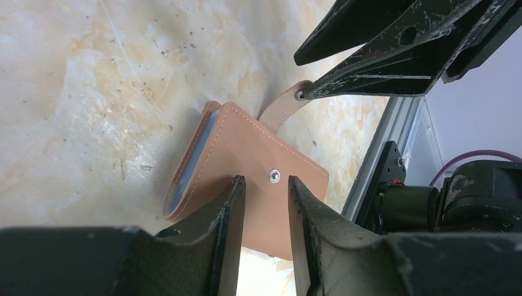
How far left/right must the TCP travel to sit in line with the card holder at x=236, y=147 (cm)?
left: 1.6
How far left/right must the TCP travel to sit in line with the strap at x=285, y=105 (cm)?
right: 1.5
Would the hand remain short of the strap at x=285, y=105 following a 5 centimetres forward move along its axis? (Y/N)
Y
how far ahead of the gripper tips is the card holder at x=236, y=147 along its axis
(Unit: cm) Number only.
1.7
